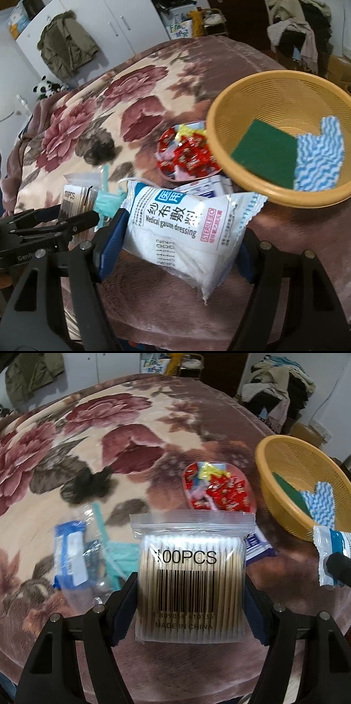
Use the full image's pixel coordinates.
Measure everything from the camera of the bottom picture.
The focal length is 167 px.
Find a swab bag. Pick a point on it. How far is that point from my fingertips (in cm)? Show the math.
Where the fingertips would meet: at (191, 576), depth ≈ 13.1 cm
Swab bag: at (192, 585), depth ≈ 9.3 cm
Forward = object depth − fingertip depth = 9.3 − 13.1 = -3.8 cm
Right of the fingertips ≈ 0.1 cm
Down from the fingertips ≈ -0.5 cm
Straight-line distance = √(forward² + right² + down²) = √((-3.8)² + 0.1² + (-0.5)²) = 3.8 cm
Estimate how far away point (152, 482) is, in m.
0.295
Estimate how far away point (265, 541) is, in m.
0.269
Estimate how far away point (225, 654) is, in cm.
18.2
